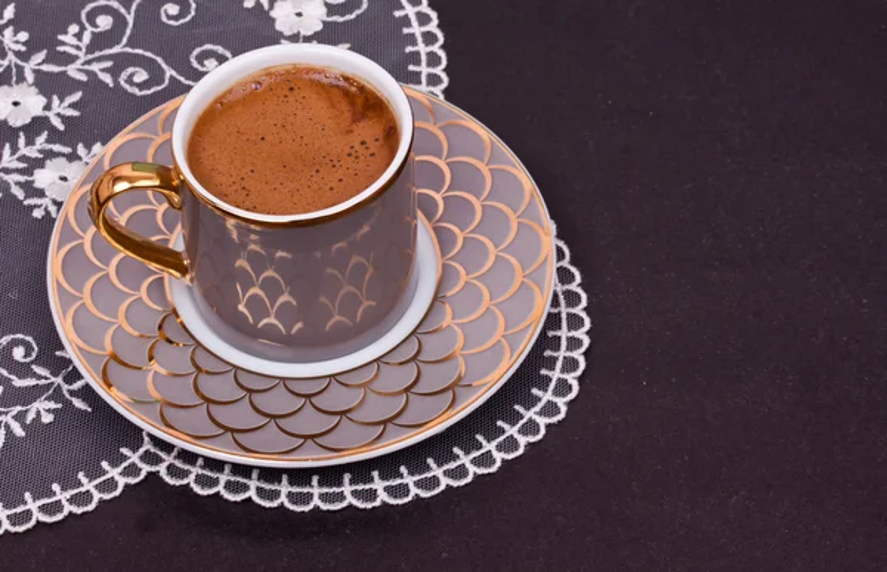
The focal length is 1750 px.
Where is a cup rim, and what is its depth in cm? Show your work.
Position in the image: (277, 59)
Endpoints: (173, 127), (410, 116)
Span in the image = √((410 − 173)² + (127 − 116)²) = 237 px
Physical span ≈ 5.8 cm
Depth = focal length × physical span ÷ span in the image = 1750 × 5.8 ÷ 237 = 42.8 cm
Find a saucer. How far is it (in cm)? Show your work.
Position in the image: (314, 399)
Endpoints: (65, 346), (553, 280)
Span in the image = √((553 − 65)² + (346 − 280)²) = 492 px
Physical span ≈ 12.5 cm
Depth = focal length × physical span ÷ span in the image = 1750 × 12.5 ÷ 492 = 44.5 cm
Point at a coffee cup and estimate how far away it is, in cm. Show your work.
Position in the image: (281, 252)
Endpoints: (116, 166), (408, 290)
Span in the image = √((408 − 116)² + (290 − 166)²) = 317 px
Physical span ≈ 7.7 cm
Depth = focal length × physical span ÷ span in the image = 1750 × 7.7 ÷ 317 = 42.5 cm
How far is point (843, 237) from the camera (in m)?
0.481
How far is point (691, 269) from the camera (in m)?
0.474
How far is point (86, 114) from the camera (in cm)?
49.6
